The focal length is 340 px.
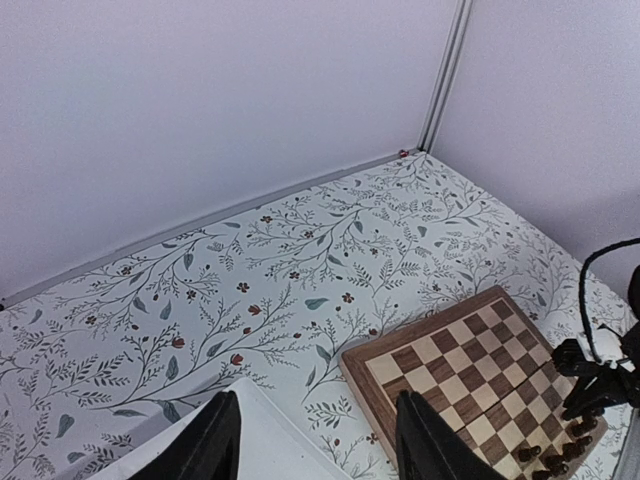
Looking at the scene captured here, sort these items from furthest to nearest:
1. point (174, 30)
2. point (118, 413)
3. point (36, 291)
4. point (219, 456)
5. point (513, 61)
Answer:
point (513, 61)
point (36, 291)
point (174, 30)
point (118, 413)
point (219, 456)

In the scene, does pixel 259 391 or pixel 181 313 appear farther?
pixel 181 313

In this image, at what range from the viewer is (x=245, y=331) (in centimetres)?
39.8

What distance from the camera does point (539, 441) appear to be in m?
0.291

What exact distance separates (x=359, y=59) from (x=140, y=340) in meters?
0.573

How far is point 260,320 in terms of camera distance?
0.412m

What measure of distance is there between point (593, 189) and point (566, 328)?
32.2cm

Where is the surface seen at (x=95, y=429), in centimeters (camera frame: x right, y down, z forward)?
(-23.6, 20.7, 27.0)

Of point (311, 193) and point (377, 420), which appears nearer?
point (377, 420)

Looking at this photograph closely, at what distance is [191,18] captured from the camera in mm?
345

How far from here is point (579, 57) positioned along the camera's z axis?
0.482 meters

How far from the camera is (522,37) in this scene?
1.852ft

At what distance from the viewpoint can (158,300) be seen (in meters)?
0.409

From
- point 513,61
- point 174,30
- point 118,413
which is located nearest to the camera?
point 118,413

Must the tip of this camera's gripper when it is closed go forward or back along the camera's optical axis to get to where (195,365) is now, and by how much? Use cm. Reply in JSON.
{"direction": "forward", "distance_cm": 25.9}

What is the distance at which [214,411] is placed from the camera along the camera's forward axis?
7.8 centimetres

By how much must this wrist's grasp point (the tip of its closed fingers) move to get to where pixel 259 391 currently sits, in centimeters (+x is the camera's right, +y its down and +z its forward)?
(-5.9, 10.7, 22.6)

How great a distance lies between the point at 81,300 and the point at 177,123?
27.8cm

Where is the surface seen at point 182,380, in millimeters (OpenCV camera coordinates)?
(-150, 161, 336)

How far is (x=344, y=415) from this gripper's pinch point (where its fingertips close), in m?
0.281

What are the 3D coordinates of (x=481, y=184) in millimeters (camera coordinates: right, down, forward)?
(418, -130, 795)

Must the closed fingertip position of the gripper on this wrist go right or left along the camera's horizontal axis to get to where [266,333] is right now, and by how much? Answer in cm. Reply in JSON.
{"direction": "left", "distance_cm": 6.2}

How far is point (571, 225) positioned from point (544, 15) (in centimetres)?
46.6

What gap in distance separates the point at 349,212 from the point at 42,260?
51.0 centimetres

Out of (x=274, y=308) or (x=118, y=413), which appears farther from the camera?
(x=274, y=308)

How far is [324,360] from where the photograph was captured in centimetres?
38.3

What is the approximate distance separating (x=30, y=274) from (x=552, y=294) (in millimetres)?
860
